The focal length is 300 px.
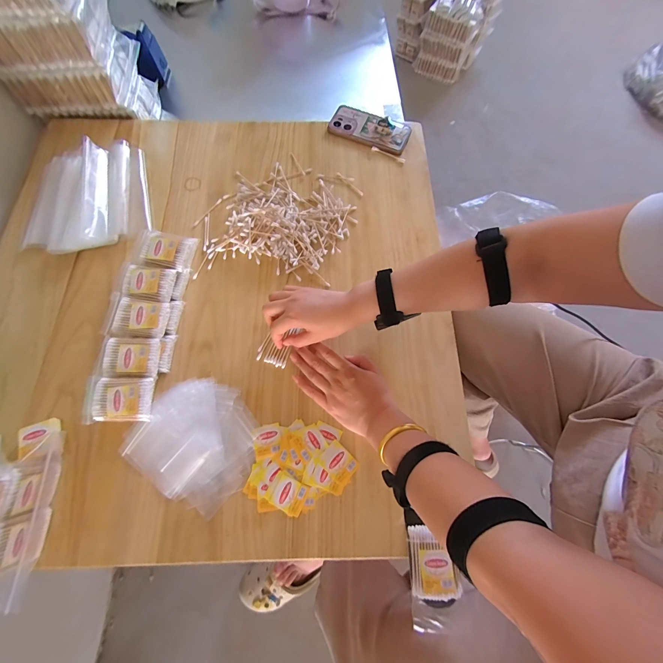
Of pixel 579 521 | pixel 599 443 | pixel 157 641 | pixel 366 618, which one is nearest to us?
pixel 579 521

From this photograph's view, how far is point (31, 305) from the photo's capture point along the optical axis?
48.6 centimetres

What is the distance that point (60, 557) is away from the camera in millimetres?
369

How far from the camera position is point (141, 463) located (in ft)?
1.339

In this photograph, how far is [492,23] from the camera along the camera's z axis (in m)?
1.230

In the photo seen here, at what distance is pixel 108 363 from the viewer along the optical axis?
0.424 meters

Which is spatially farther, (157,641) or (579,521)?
(157,641)

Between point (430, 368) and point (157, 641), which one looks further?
point (157, 641)

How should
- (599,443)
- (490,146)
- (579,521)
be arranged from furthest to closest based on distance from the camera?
(490,146) → (599,443) → (579,521)

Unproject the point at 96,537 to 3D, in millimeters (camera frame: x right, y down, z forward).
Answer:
(-297, 261, 378)

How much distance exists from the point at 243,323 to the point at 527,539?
0.421 meters

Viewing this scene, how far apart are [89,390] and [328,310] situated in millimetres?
355

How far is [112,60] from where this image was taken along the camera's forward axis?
1.835ft

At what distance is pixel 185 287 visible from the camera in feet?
1.624

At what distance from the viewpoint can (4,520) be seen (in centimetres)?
33.1

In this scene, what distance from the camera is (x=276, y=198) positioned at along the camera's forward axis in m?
0.552

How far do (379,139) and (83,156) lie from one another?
1.784ft

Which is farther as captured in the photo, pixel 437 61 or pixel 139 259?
pixel 437 61

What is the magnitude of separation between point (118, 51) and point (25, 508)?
0.789 m

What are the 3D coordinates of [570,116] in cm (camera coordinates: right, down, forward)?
(103.9, -93.8, 130.2)

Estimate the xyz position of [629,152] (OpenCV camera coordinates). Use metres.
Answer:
(1.245, -0.747, 1.248)

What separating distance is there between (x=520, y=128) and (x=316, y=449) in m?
1.599

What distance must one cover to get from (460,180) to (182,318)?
1.257 m
